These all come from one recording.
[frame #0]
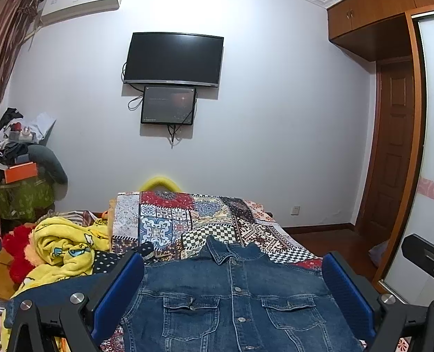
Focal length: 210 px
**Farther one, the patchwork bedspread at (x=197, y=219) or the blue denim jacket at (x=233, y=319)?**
The patchwork bedspread

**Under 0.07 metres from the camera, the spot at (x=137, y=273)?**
No

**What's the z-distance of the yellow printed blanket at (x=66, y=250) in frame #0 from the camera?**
0.50 metres

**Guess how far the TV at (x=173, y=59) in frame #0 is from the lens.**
1.37 metres

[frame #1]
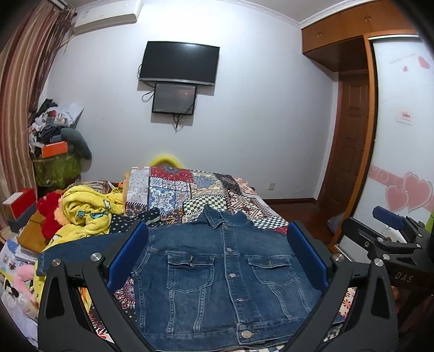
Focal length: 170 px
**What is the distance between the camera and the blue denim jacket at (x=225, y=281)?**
0.34 metres

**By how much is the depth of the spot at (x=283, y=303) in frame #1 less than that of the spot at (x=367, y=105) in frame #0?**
1.60 metres

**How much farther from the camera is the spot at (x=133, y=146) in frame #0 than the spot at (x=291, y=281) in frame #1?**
1.21 metres

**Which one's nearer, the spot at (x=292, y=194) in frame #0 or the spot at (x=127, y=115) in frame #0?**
The spot at (x=127, y=115) in frame #0

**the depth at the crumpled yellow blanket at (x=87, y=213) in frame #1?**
0.46 metres

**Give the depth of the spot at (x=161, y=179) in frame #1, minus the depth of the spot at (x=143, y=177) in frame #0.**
-0.79 metres

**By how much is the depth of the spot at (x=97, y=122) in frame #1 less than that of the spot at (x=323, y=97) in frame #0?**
0.46 metres

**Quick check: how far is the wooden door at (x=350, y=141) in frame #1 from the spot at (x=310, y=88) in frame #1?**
0.83 metres

